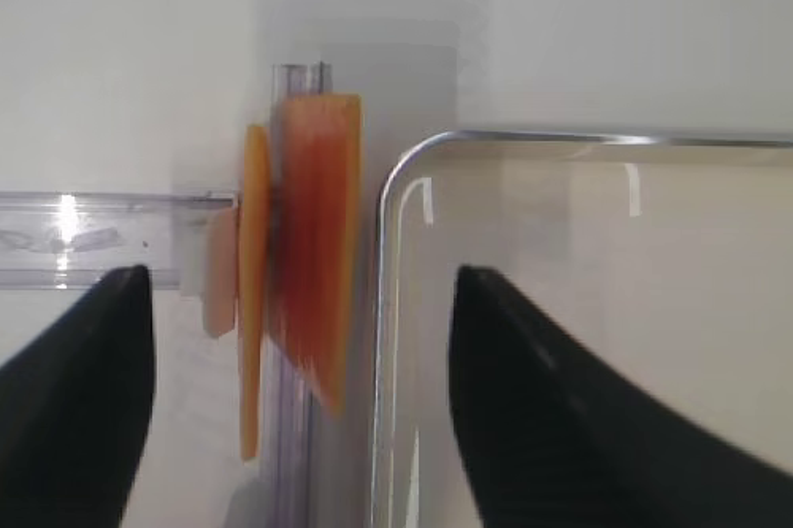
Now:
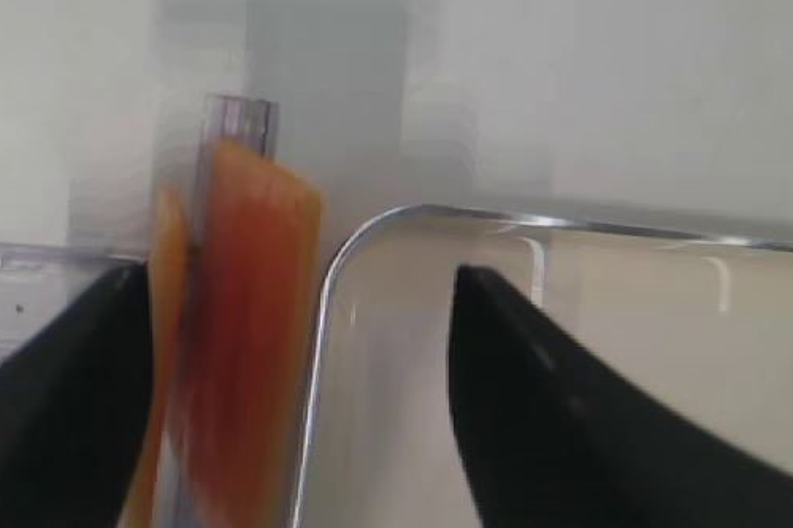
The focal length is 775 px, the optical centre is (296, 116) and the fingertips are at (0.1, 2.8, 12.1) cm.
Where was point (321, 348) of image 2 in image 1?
[384, 259]
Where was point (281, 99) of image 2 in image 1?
[334, 63]
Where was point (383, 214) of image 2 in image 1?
[428, 140]
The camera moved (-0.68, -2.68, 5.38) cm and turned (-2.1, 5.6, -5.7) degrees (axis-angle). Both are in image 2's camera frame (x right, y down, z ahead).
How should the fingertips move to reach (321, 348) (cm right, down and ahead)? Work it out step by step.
Match in image 1: (384, 259)
Lens distortion: small
With the camera's turn undone = (384, 259) rotated by (2.1, -5.6, 5.7) degrees = (295, 233)
Shift in y = 233 − 348 = -115 px
Pixels from centre = 233 − 116 = 117 px
Depth = (focal length × move down − pixels from centre × move ahead) / shift = (775 × (-2.68) − 117 × 5.38) / (-115) = (-2077 − 629.46) / (-115) = -2706.46 / (-115) = 23.5 cm
Right of the camera = (x − centre x) × depth / focal length = (321 − 296) × 23.5 / 775 = 0.8 cm
Down from the camera = (y − centre y) × depth / focal length = (348 − 116) × 23.5 / 775 = 7.0 cm
Offset = (right, down, depth) − fingertips = (0.8, 7.0, 23.5) − (0.1, 2.8, 12.1) = (0.7, 4.2, 11.4) cm
If I closed now, would that point be between the fingertips? no
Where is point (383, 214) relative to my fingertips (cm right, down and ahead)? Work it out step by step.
Match in image 1: (428, 140)
Lens distortion: small
With the camera's turn undone = (428, 140) rotated by (2.1, -5.6, 5.7) degrees = (350, 121)
Shift in y = 121 − 214 = -93 px
Pixels from centre = 121 − 116 = 5 px
Depth = (focal length × move down − pixels from centre × move ahead) / shift = (775 × (-2.68) − 5 × 5.38) / (-93) = (-2077 − 26.9) / (-93) = -2103.9 / (-93) = 22.6 cm
Right of the camera = (x − centre x) × depth / focal length = (383 − 296) × 22.6 / 775 = 2.5 cm
Down from the camera = (y − centre y) × depth / focal length = (214 − 116) × 22.6 / 775 = 2.9 cm
Offset = (right, down, depth) − fingertips = (2.5, 2.9, 22.6) − (0.1, 2.8, 12.1) = (2.4, 0.1, 10.5) cm
If I closed now, would that point be between the fingertips? no
